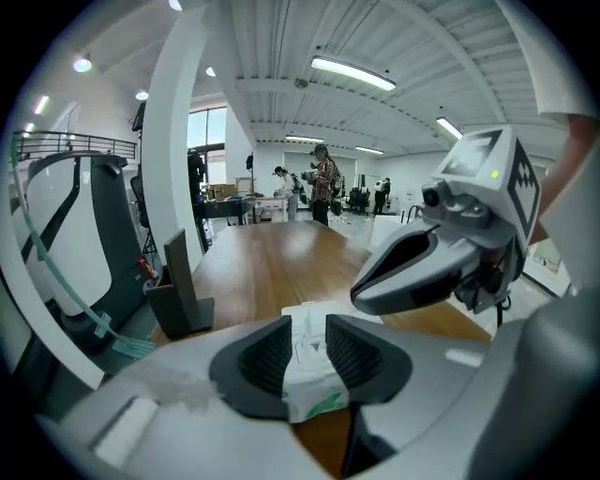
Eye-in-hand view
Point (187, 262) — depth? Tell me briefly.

0.21 meters or so.

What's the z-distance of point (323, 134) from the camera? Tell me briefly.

That's 3.68 meters.

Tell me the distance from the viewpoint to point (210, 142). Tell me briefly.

Depth: 4.51 meters.

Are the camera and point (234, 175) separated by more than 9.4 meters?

No.

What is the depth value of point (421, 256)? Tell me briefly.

Estimated at 0.09 meters.

